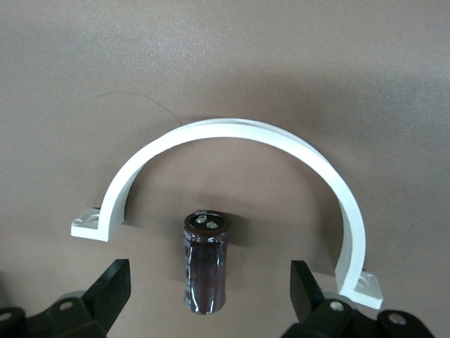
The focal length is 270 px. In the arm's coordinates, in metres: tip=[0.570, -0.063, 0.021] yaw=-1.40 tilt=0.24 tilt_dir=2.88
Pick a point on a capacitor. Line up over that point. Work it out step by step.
Capacitor: at (206, 261)
Where the gripper would land: (210, 272)
Offset right in the image ≈ -0.003 m
Offset up in the image ≈ 0.008 m
Image right, in the arm's axes = (cos(yaw), sin(yaw)) = (cos(-1.40), sin(-1.40)) = (0.170, -0.985)
Image up, in the arm's axes = (-sin(yaw), cos(yaw)) = (0.985, 0.170)
Move = offset right · image right + offset up · image up = -0.003 · (0.170, -0.985) + 0.008 · (0.985, 0.170) = (0.007, 0.004) m
Goal = tip + move = (0.570, -0.063) + (0.007, 0.004) = (0.577, -0.059) m
Length of the move = √(0.007² + 0.004²) = 0.008 m
Lined up already (within 0.02 m)? 0.008 < 0.02, so yes
